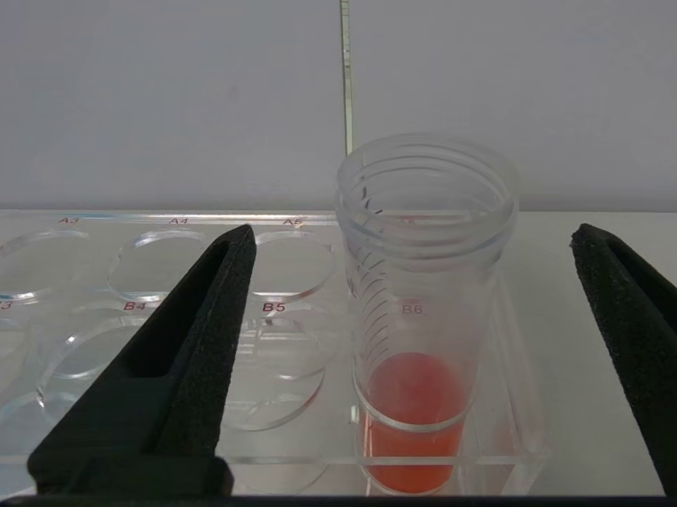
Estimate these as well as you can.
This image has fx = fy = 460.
How much greater is the camera distance to the surface at (567, 180) than to the surface at (40, 59)? Use a full sentence. Answer: With the surface at (40, 59) set to zero depth, the surface at (567, 180) sits at 3.7 cm.
which is nearer, the surface at (245, 189) or the surface at (483, 79)
Use a full sentence. Answer: Of the surface at (245, 189) and the surface at (483, 79), the shallower in depth is the surface at (483, 79).
What is the distance between the camera and the surface at (18, 337)? Use a full sentence. Answer: The surface at (18, 337) lies at roughly 21.7 cm from the camera.
How far into the scene is the surface at (38, 92), counting from the camera? Use a full sentence. Answer: The surface at (38, 92) lies at roughly 24.5 cm from the camera.
